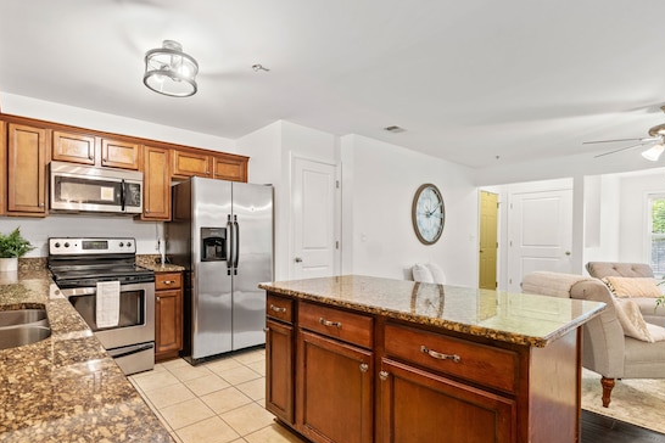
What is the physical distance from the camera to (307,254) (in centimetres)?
410

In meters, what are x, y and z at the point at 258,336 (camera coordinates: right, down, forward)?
(-0.77, 1.22, 3.89)

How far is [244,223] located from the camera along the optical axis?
3780 millimetres

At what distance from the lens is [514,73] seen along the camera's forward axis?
8.84 feet

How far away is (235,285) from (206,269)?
0.34 m

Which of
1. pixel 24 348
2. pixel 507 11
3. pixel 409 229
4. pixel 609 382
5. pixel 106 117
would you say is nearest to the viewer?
pixel 24 348

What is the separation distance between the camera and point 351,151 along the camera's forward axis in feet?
14.3

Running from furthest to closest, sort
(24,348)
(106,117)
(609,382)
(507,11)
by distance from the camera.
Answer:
(106,117) → (609,382) → (507,11) → (24,348)

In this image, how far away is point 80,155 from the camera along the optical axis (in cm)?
345

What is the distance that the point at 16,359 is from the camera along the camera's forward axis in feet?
3.44

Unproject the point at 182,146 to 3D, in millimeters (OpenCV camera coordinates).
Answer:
(-1576, -785, 3954)

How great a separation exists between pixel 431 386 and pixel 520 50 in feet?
7.15

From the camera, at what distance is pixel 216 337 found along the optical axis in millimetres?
3582

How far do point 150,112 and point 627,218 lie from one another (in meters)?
7.09

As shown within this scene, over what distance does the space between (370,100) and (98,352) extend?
283cm

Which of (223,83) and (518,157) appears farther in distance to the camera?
(518,157)

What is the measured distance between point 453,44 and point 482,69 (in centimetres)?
47

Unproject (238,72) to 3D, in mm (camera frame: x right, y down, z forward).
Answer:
(-693, -1101, 2771)

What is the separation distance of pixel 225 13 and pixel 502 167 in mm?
5255

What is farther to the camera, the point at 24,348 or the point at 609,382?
the point at 609,382

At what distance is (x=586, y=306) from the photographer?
5.34 ft

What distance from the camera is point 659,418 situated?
7.65 feet
